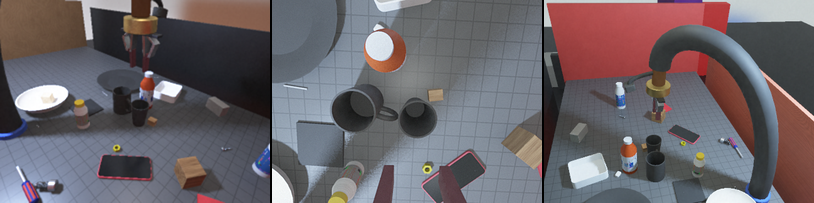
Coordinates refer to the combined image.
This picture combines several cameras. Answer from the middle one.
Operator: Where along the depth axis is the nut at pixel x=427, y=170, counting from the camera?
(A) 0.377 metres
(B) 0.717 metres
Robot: A
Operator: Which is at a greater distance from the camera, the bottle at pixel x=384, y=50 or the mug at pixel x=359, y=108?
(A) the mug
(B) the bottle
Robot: A
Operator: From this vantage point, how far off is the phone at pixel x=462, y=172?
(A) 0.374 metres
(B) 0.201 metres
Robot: A
